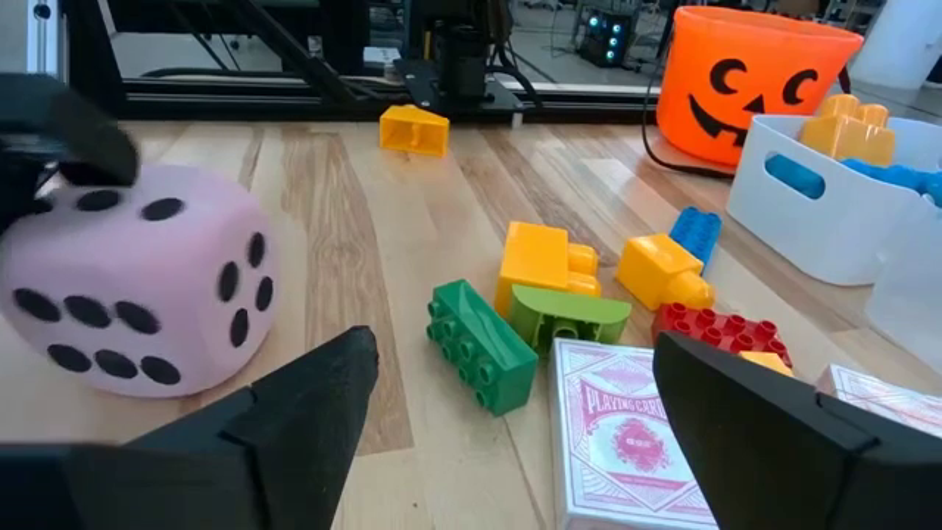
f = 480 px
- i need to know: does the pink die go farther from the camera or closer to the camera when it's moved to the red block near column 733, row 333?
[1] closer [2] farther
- [2] farther
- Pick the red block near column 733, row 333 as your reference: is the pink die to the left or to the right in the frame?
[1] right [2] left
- [2] left
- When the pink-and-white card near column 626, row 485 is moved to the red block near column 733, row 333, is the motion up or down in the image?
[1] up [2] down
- [1] up
